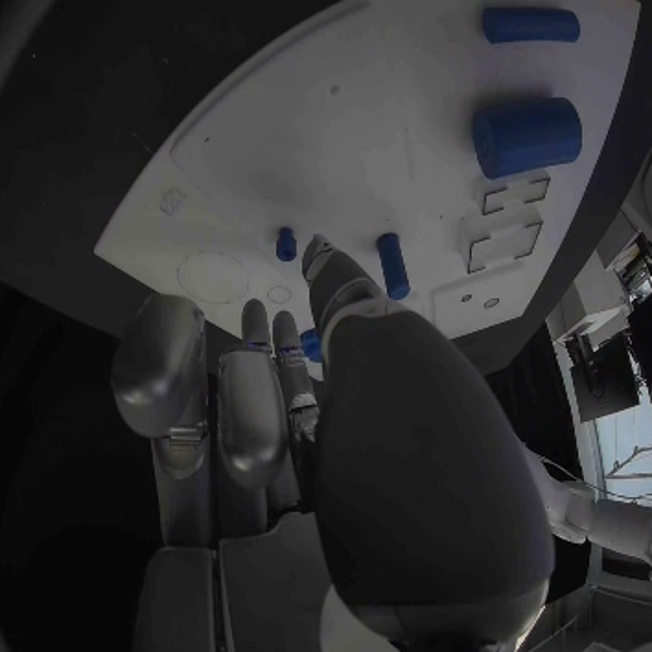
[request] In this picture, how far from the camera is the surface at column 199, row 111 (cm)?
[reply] Roughly 10.3 centimetres from the viewpoint.
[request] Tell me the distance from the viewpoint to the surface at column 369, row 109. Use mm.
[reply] Estimated at 102 millimetres.
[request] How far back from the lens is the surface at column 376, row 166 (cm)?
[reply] Depth: 12.8 centimetres.
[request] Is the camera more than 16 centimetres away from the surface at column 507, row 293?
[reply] Yes.
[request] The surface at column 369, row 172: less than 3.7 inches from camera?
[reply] No.
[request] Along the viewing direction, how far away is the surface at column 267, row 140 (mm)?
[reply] It's 109 millimetres away.
